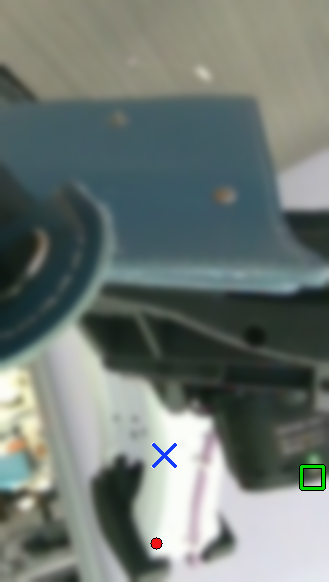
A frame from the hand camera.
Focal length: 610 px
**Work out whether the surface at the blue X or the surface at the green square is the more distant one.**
The surface at the blue X

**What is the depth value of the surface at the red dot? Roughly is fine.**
49 cm

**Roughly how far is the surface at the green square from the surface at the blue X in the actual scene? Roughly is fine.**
16 cm

